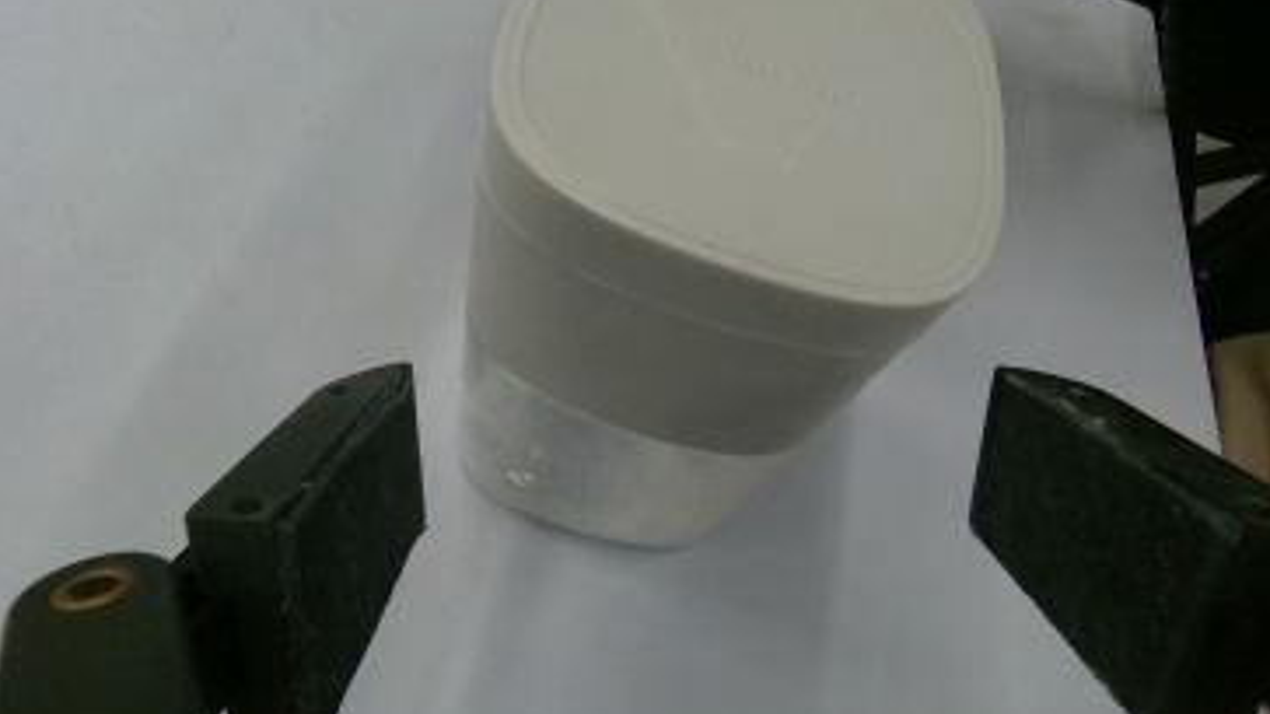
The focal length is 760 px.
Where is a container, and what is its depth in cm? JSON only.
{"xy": [704, 309], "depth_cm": 9.6}
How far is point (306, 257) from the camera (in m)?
0.21
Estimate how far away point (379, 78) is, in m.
0.24
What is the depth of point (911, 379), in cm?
23.2
